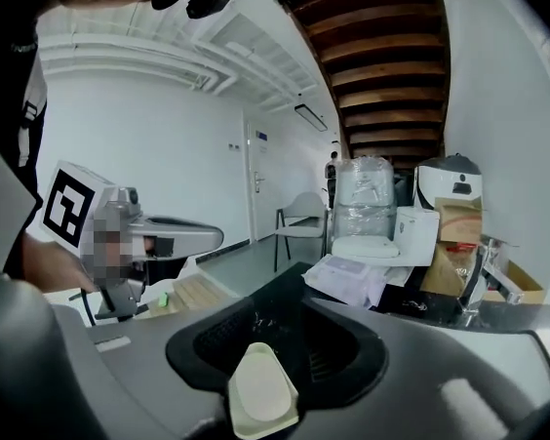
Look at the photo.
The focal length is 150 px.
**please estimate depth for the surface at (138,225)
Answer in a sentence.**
The camera is 0.11 m from the surface at (138,225).

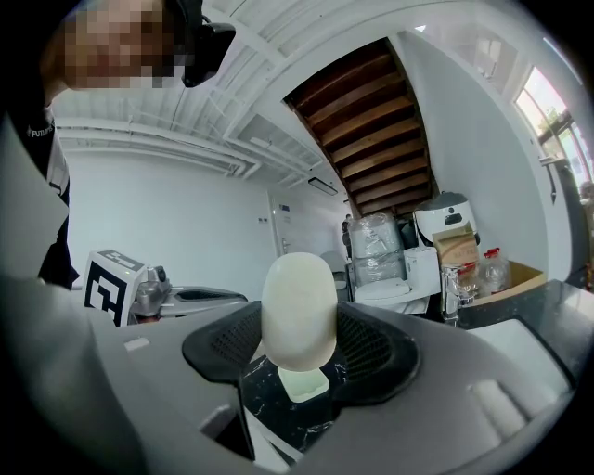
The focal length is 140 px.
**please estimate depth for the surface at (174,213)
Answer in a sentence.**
The camera is 1.39 m from the surface at (174,213).

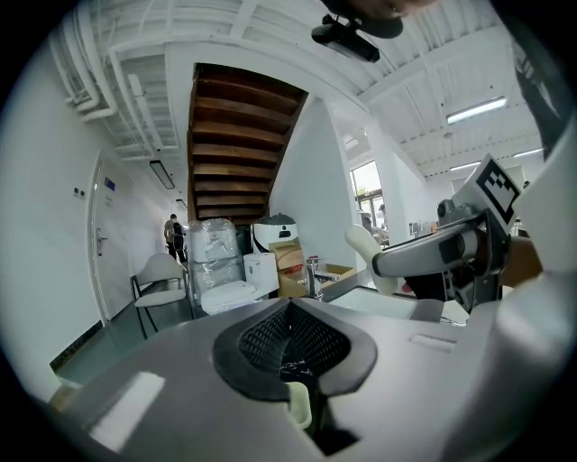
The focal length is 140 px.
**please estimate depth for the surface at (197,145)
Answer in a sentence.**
The camera is 1.32 m from the surface at (197,145).

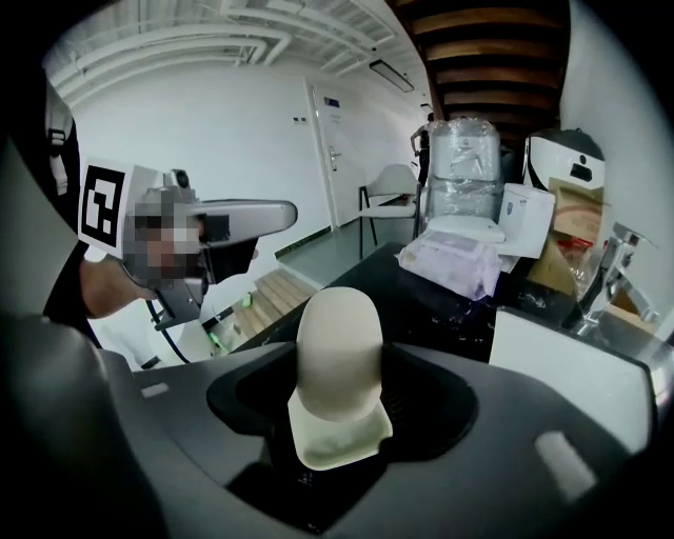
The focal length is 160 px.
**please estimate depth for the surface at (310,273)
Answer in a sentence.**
The camera is 1.53 m from the surface at (310,273).

